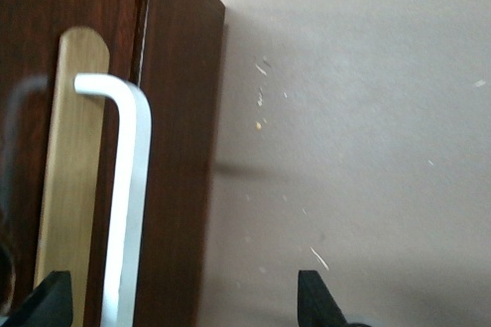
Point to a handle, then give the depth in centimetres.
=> (132, 174), 14 centimeters
